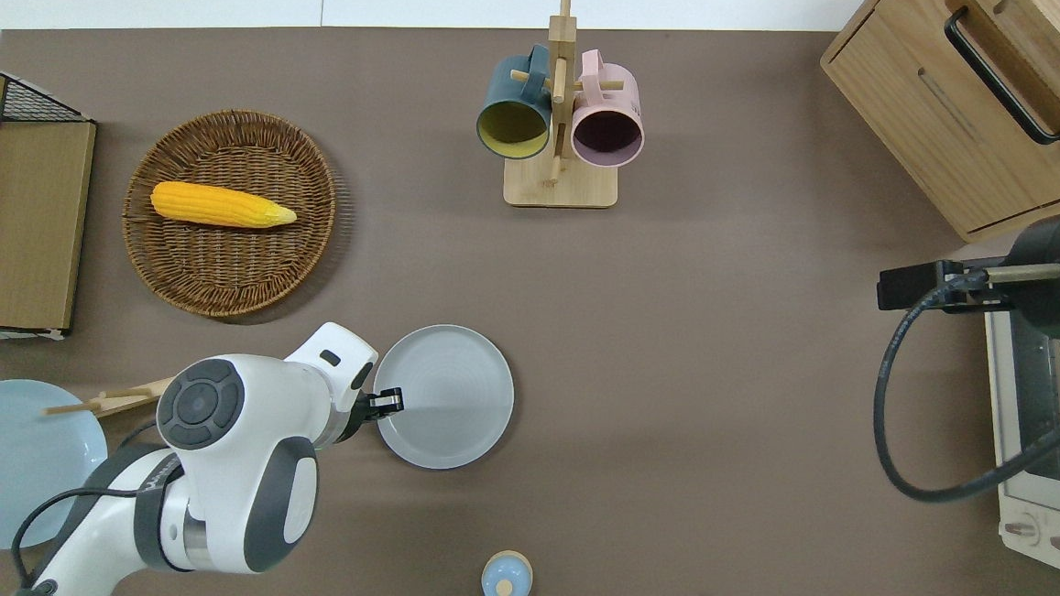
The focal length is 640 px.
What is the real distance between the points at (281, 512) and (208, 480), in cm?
6.1
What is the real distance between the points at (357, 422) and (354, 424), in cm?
0.5
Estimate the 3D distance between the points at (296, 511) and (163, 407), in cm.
13.4
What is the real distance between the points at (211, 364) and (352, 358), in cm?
14.9
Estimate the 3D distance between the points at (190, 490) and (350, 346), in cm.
19.1
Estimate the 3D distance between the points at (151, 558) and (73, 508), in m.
0.072
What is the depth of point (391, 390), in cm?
74.5
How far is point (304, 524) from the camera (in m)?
0.547
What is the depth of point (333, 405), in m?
0.612
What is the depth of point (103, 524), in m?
0.494
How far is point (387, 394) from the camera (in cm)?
75.0
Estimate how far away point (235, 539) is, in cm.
49.0
